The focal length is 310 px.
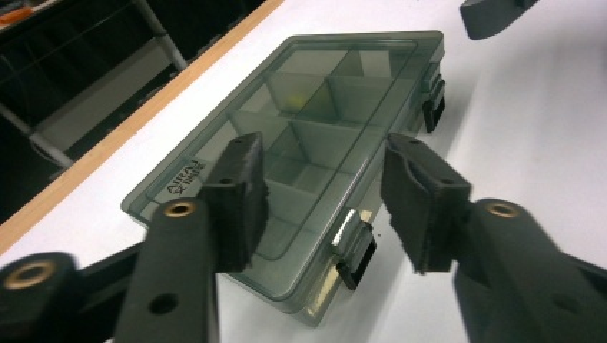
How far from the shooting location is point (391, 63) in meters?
0.218

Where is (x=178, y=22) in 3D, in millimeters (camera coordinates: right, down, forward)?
(-687, -823, 1696)

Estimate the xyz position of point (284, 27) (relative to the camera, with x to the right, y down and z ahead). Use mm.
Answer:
(-26, -196, 422)

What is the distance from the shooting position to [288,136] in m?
0.200

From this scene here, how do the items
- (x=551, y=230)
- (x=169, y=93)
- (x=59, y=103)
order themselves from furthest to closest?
(x=59, y=103)
(x=169, y=93)
(x=551, y=230)

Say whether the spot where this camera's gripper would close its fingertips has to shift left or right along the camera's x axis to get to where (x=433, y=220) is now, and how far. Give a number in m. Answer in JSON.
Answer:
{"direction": "right", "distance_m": 0.023}

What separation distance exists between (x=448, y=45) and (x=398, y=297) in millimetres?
233

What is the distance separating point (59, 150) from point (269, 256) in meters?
1.625

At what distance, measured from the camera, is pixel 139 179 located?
0.285 meters

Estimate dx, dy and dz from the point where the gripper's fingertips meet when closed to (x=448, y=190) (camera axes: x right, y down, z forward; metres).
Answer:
(0.026, 0.003, -0.035)

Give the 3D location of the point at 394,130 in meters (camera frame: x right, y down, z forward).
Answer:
(0.050, -0.022, 0.169)

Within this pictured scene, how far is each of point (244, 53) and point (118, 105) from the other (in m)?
1.448

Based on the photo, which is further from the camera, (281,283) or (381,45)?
(381,45)

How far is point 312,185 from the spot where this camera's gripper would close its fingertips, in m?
0.099

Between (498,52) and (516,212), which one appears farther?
(498,52)

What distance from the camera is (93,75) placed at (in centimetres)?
152.8

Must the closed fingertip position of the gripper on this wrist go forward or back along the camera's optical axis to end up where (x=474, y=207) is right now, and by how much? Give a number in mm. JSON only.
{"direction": "back", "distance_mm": 35}

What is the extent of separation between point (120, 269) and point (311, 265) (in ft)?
0.240

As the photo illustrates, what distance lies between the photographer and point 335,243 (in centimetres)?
13.3

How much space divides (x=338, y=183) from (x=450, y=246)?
0.071m

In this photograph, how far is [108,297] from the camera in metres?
0.066

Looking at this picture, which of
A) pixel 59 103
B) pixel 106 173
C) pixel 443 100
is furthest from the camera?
pixel 59 103

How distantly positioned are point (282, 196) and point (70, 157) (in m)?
1.698

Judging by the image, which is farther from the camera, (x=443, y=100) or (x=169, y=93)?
(x=169, y=93)

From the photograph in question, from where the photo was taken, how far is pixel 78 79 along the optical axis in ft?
4.900

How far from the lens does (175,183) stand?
0.637 feet

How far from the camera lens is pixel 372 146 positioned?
6.24 inches
